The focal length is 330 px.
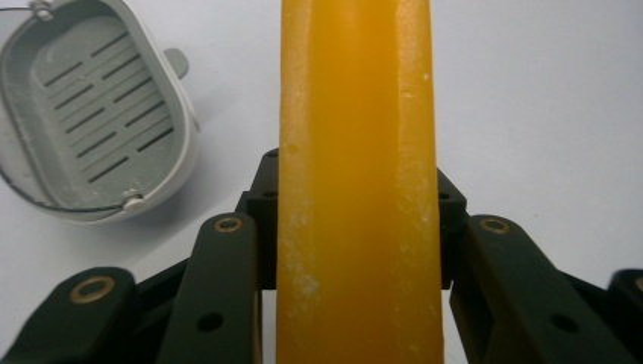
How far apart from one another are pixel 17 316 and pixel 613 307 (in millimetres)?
257

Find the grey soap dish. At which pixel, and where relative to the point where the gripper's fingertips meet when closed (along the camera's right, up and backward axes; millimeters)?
(96, 114), offset (-130, 33, -74)

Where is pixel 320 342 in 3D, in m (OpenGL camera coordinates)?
(0.000, -0.033, -0.068)

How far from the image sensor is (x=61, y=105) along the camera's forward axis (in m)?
0.184

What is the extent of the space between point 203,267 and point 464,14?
0.289 meters

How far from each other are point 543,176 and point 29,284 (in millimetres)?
336

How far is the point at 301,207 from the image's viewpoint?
0.236ft

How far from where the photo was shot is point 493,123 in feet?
0.800

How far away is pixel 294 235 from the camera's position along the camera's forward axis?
0.235 feet

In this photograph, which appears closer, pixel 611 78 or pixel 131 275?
pixel 131 275

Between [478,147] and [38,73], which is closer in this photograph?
[38,73]

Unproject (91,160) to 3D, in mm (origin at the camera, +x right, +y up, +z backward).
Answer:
(-124, 12, -176)

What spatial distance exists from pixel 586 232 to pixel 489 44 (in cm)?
15.7

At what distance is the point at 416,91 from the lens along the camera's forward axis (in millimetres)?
74

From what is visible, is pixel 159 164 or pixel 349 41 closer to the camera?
pixel 349 41

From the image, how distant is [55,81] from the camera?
7.32 inches

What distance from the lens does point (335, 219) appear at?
0.071 meters

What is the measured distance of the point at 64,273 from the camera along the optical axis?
0.619 ft
